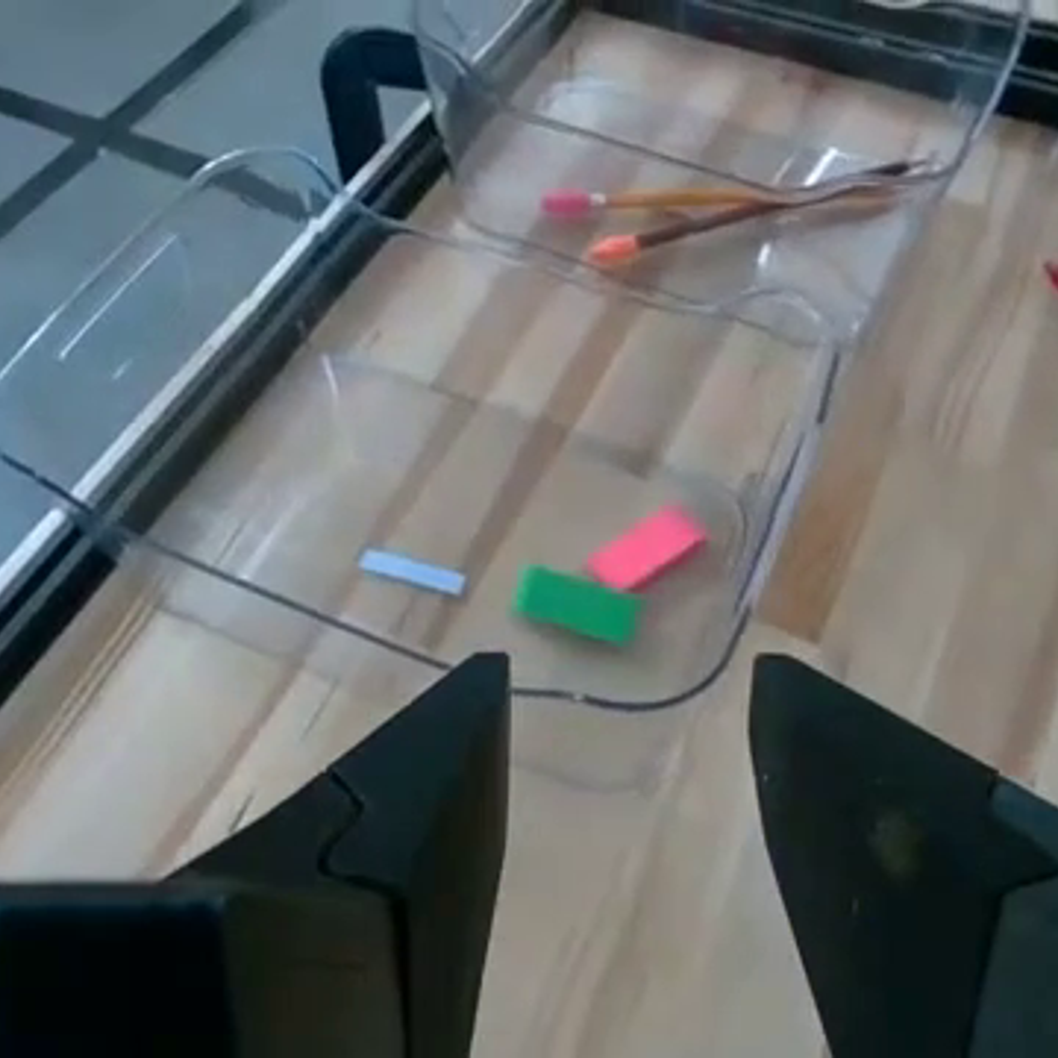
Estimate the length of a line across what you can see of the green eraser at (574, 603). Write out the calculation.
Physical size ≈ 4.8 cm
Edges: (517, 585), (635, 622)
Size in the image = √((635 − 517)² + (622 − 585)²) = 124 px
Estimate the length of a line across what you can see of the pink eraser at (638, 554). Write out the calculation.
Physical size ≈ 4.7 cm
Edges: (599, 581), (692, 519)
Size in the image = √((692 − 599)² + (581 − 519)²) = 112 px
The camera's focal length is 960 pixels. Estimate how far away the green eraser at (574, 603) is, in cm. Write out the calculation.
Distance from the camera = focal length × physical size / size in the image = 960 × 4.8 / 124 = 37.2 cm
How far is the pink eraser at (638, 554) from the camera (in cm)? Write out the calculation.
Distance from the camera = focal length × physical size / size in the image = 960 × 4.7 / 112 = 40.3 cm
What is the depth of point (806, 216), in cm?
49.6
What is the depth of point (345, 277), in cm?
47.4
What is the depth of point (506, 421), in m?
0.43
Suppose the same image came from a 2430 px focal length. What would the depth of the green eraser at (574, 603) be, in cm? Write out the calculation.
Distance from the camera = focal length × physical size / size in the image = 2430 × 4.8 / 124 = 94.1 cm
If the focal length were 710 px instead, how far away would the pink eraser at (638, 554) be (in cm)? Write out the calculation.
Distance from the camera = focal length × physical size / size in the image = 710 × 4.7 / 112 = 29.8 cm
